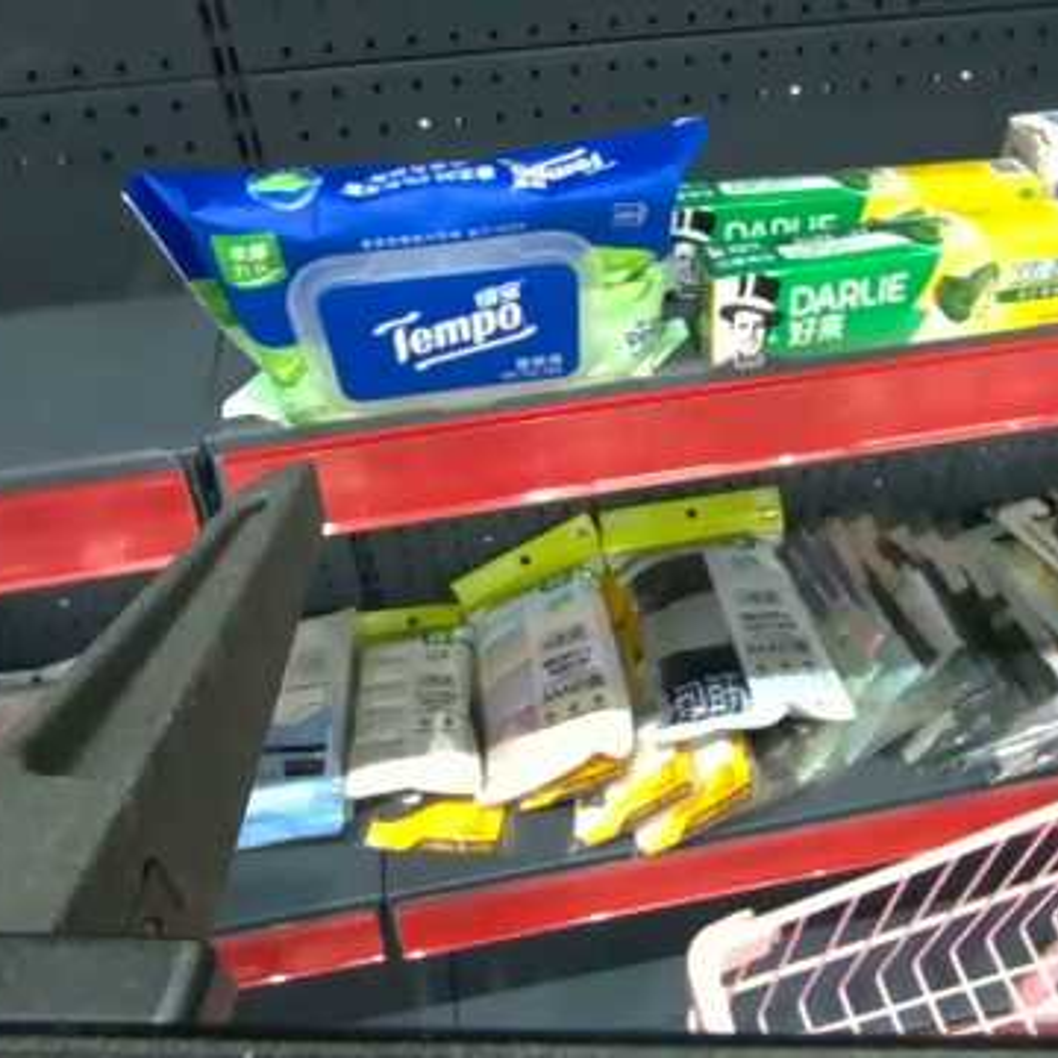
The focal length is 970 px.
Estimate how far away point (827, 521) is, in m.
1.020
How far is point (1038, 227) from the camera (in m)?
0.475
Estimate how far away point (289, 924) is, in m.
0.735
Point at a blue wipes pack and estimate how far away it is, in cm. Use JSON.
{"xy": [442, 283], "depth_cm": 36.7}
